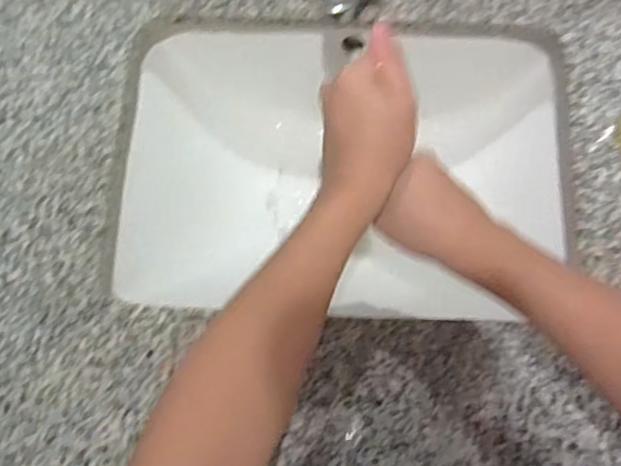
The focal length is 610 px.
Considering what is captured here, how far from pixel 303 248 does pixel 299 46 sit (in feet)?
1.340

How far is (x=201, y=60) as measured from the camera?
674 millimetres

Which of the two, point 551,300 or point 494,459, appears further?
point 494,459

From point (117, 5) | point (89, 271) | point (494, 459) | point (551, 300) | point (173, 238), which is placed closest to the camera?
point (551, 300)

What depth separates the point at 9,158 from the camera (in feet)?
1.797

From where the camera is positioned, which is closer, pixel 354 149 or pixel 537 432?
pixel 354 149

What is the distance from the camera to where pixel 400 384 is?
471 millimetres

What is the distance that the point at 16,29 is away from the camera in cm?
58.1

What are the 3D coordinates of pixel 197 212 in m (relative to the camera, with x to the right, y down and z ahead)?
(-0.124, -0.023, 0.686)

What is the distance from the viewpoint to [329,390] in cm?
47.4

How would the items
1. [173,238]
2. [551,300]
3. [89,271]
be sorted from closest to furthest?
[551,300], [89,271], [173,238]

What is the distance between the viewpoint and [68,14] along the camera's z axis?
0.584 metres

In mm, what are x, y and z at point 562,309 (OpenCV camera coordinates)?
(150, 45, 356)

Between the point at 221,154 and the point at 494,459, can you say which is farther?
the point at 221,154

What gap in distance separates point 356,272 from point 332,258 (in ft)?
0.912

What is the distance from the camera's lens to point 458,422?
460 millimetres

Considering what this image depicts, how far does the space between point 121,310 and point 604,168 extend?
0.417m

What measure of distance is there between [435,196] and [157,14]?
13.46 inches

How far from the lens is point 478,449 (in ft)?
1.488

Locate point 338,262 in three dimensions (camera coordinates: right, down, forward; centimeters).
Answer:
(1.7, 1.7, 36.5)

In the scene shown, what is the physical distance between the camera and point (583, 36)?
21.35 inches

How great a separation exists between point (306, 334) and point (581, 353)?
160 millimetres
